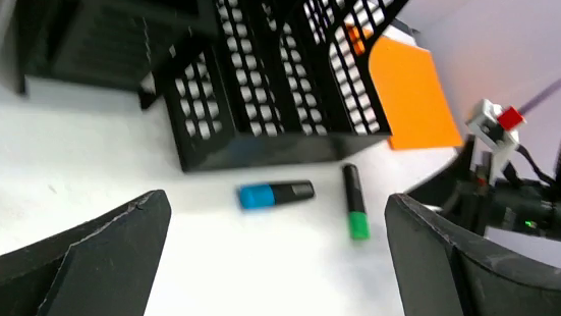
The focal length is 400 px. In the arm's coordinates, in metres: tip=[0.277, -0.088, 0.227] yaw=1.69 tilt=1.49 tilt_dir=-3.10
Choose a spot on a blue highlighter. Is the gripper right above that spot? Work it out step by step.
Blue highlighter: at (275, 196)
Spot straight below the gripper: (83, 298)
Offset right in the picture ≈ 0.156 m
Offset up in the picture ≈ 0.126 m
Picture right, in the arm's axes = (cos(yaw), sin(yaw)) = (cos(1.69), sin(1.69)) = (-0.119, 0.993)
Picture up, in the arm's axes = (-sin(yaw), cos(yaw)) = (-0.993, -0.119)
Move = offset right · picture right + offset up · picture up = 0.156 · (-0.119, 0.993) + 0.126 · (-0.993, -0.119) = (-0.144, 0.140) m
Goal = tip + move = (0.277, -0.088) + (-0.144, 0.140) = (0.133, 0.052) m
Distance to move = √((-0.144)² + 0.140²) = 0.201 m
Lined up (within 0.02 m)? 0.201 ≥ 0.02, so no
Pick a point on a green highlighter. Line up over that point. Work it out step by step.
Green highlighter: at (354, 204)
Spot straight below the gripper: (83, 298)
Offset right in the picture ≈ 0.288 m
Offset up in the picture ≈ 0.160 m
Picture right, in the arm's axes = (cos(yaw), sin(yaw)) = (cos(1.69), sin(1.69)) = (-0.119, 0.993)
Picture up, in the arm's axes = (-sin(yaw), cos(yaw)) = (-0.993, -0.119)
Move = offset right · picture right + offset up · picture up = 0.288 · (-0.119, 0.993) + 0.160 · (-0.993, -0.119) = (-0.193, 0.267) m
Goal = tip + move = (0.277, -0.088) + (-0.193, 0.267) = (0.084, 0.179) m
Distance to move = √((-0.193)² + 0.267²) = 0.329 m
Lined up to begin with (within 0.02 m)? 0.329 ≥ 0.02, so no
